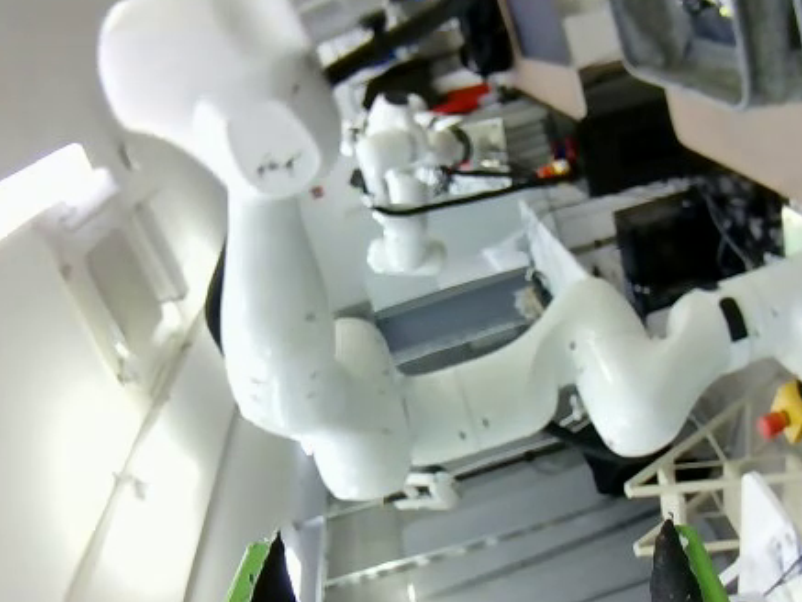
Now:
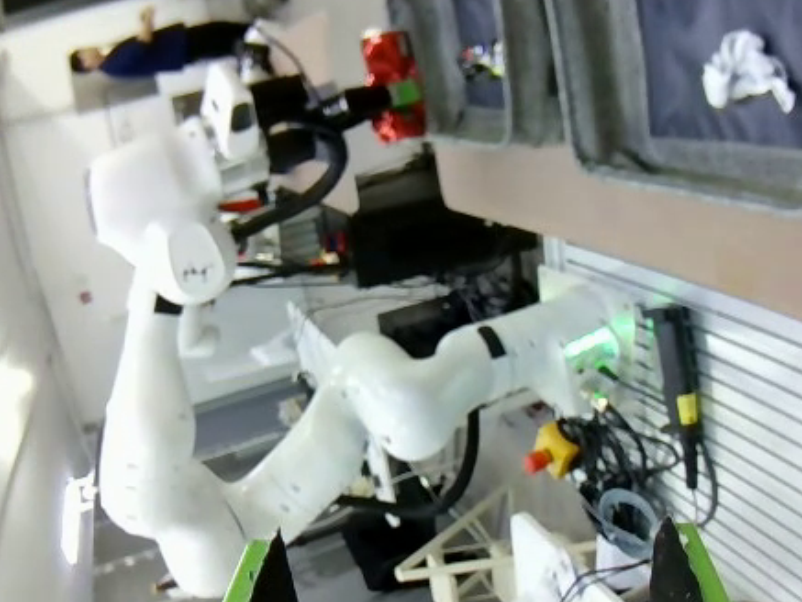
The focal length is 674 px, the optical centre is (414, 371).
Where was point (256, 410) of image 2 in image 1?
[492, 297]
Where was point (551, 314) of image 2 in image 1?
[797, 276]
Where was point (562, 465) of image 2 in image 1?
[799, 429]
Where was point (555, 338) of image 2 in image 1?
[800, 307]
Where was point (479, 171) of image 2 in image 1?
[715, 117]
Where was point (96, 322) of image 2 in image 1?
[329, 216]
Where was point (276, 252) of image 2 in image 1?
[502, 158]
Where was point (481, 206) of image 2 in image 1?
[718, 150]
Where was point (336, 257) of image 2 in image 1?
[566, 165]
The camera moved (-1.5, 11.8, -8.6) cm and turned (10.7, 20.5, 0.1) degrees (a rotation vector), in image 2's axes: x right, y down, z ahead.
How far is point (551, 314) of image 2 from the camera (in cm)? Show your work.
Same point in image 1: (797, 276)
Lens distortion: too large to triangulate
Depth ≈ 97.6 cm
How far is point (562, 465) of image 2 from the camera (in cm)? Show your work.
Same point in image 1: (799, 429)
Lens distortion: too large to triangulate
Depth ≈ 114.4 cm
